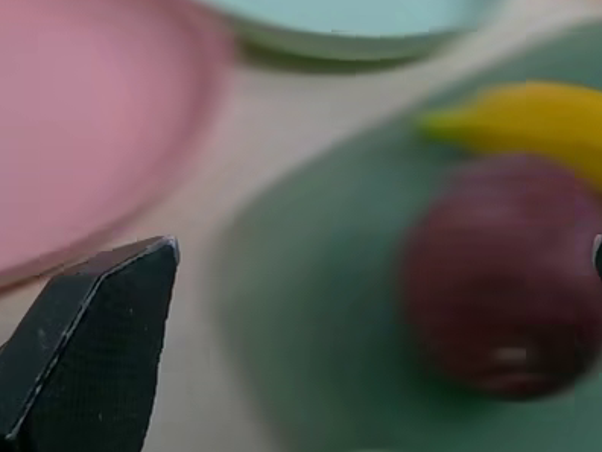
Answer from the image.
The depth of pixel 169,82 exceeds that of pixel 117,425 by 16.4cm.
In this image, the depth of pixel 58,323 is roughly 7.0cm.
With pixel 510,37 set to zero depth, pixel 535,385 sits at -15.2cm.
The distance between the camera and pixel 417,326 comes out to 15.1cm.
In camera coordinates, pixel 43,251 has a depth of 17.9cm.
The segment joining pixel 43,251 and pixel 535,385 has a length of 14.0cm.
